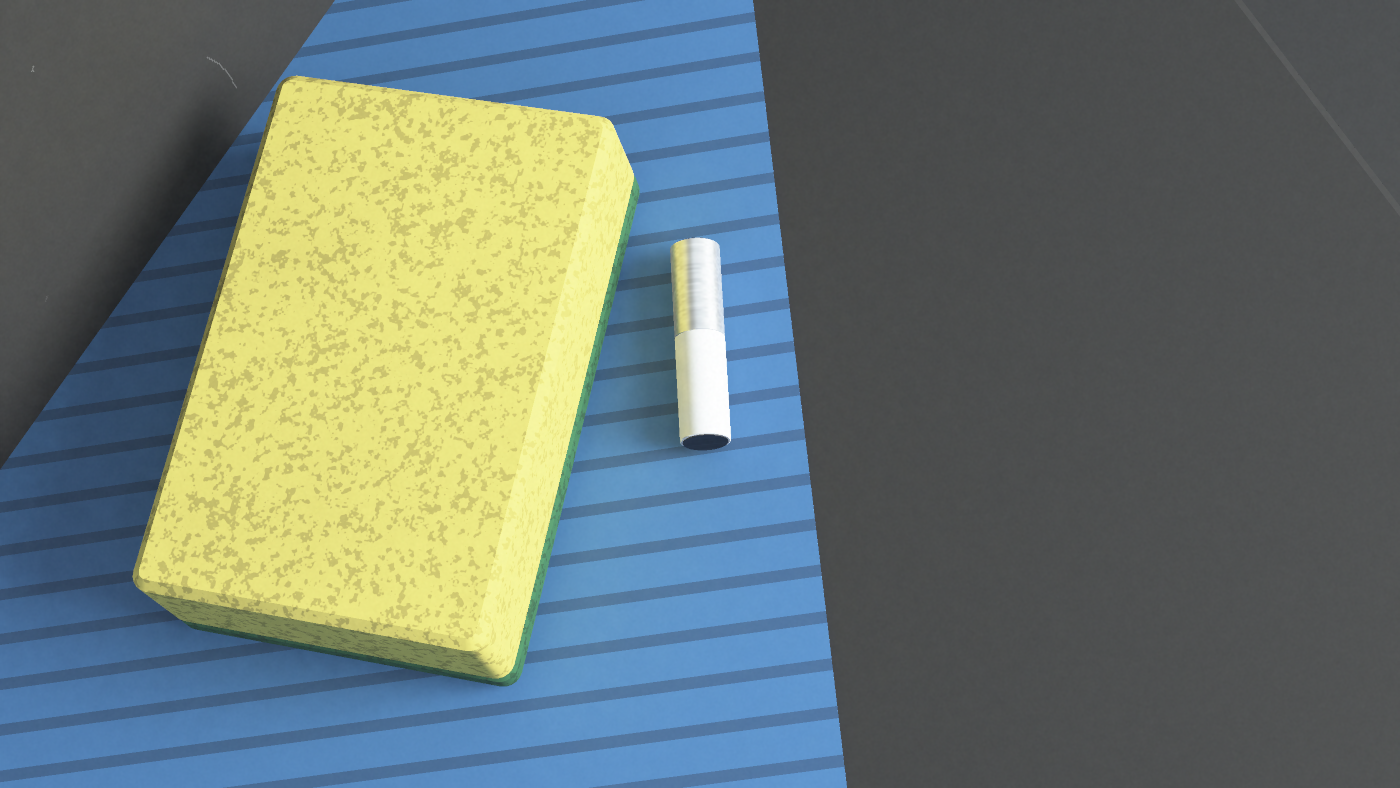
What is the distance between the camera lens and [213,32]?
54.3 centimetres

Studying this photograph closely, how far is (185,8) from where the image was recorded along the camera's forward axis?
0.529 meters

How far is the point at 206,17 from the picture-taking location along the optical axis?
53.8 centimetres

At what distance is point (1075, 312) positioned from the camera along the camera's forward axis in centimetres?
52.7

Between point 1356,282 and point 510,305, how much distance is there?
172mm

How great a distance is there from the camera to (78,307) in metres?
0.549

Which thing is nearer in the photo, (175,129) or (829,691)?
(829,691)

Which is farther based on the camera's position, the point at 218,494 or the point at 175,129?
the point at 175,129

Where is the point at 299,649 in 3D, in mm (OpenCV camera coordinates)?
(-83, 53, 528)

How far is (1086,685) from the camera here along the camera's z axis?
50.0 centimetres

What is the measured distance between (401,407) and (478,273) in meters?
0.032

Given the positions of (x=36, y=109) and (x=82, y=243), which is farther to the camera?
(x=82, y=243)

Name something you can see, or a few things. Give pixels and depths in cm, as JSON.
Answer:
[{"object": "battery", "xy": [700, 344], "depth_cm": 52.6}]

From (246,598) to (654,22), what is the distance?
6.29 inches

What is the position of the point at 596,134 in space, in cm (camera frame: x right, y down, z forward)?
(-2.1, -5.3, 52.1)

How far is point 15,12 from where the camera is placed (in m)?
0.481

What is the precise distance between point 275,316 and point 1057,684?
17.3 centimetres

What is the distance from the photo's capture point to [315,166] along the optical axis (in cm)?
52.9
